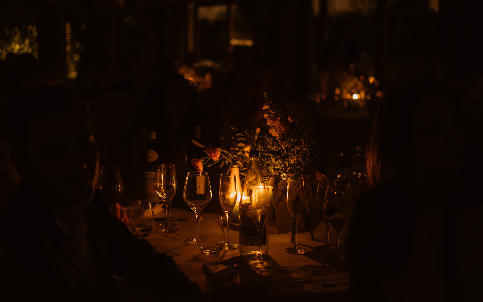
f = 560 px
Determine the distance from the floral arrangement at (268, 144) to the clear glass bottle at (246, 211). Use feet. Tell me briefly. I'd say 1ft.
Verify: width of the clear glass bottle at (246, 211) > 0.1ft? Yes.
Depth-wise, the floral arrangement or the wine glass at (260, 218): which comes first? Tell me briefly. The closer one is the wine glass.
What length does the clear glass bottle at (246, 211) have in feet? Tell me briefly. Looks like 1ft.
